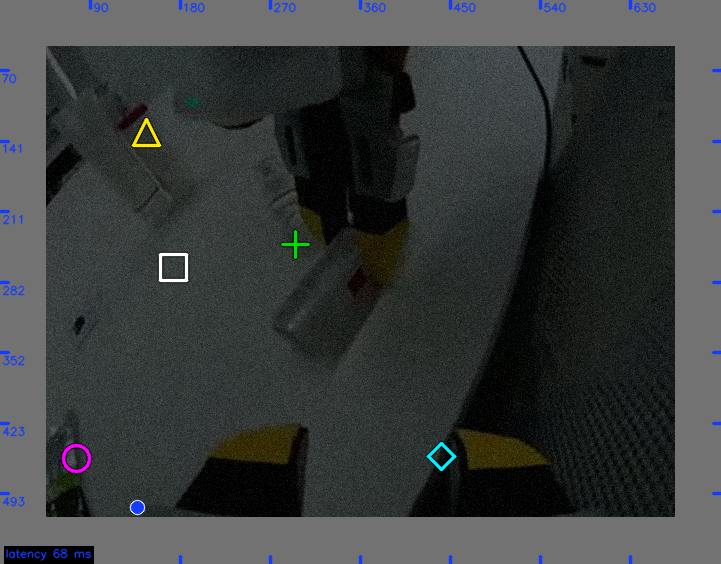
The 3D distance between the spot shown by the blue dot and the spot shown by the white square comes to 23 centimetres.
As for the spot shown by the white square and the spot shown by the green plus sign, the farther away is the spot shown by the white square.
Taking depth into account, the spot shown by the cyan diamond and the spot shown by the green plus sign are 19 centimetres apart.
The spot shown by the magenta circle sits 23 centimetres from the camera.
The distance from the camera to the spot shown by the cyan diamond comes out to 17 centimetres.
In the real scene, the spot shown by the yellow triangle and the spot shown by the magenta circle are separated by 34 centimetres, point to point.
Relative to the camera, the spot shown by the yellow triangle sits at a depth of 34 centimetres.
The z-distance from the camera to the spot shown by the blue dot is 19 centimetres.
